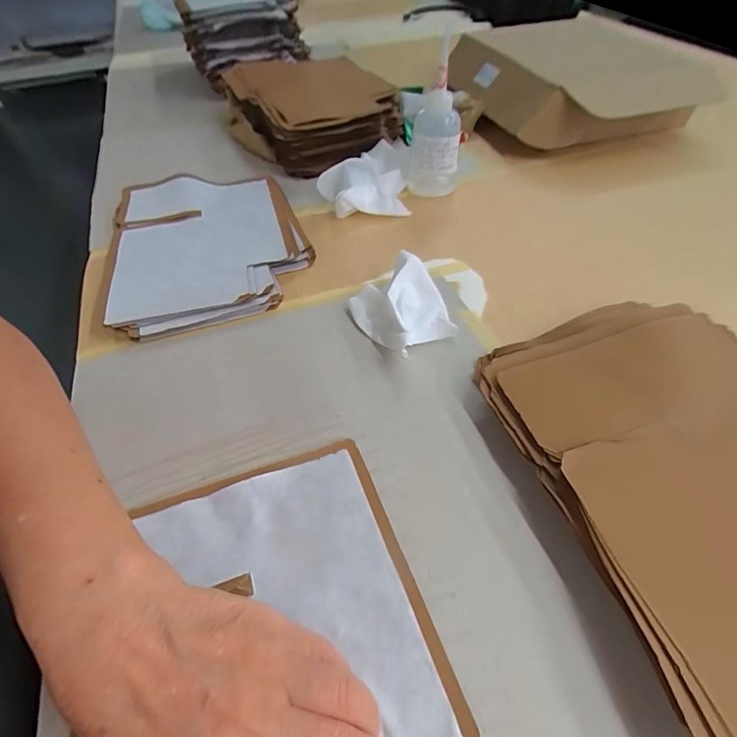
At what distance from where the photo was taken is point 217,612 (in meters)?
0.193

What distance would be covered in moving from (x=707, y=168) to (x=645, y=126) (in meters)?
0.167

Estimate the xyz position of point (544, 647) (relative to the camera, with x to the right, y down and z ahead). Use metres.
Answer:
(0.103, 0.163, 0.237)

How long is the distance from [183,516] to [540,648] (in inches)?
9.38

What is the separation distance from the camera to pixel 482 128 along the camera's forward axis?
0.641 meters

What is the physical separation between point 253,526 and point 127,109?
0.967m

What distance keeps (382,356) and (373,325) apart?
3.6 cm

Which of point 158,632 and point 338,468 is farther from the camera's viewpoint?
point 338,468

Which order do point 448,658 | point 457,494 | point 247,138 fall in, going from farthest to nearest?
point 247,138 → point 457,494 → point 448,658

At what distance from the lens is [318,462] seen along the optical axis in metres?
0.306

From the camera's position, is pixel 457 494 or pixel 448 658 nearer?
pixel 448 658

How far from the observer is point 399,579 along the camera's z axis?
0.839ft

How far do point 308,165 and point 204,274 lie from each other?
255 mm

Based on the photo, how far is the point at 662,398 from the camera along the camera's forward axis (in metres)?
0.292

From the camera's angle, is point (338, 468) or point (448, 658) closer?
point (448, 658)

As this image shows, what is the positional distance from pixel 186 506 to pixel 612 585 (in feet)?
0.896

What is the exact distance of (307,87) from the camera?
2.240 feet

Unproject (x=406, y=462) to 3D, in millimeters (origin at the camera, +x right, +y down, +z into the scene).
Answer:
(28, 70, 304)

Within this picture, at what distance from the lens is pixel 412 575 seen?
258 millimetres

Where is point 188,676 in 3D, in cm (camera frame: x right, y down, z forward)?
(-7.5, 12.8, 16.9)

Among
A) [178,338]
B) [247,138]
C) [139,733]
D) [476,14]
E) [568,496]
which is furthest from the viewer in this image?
[476,14]

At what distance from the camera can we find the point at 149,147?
0.842 meters

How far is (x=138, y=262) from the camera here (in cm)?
43.3
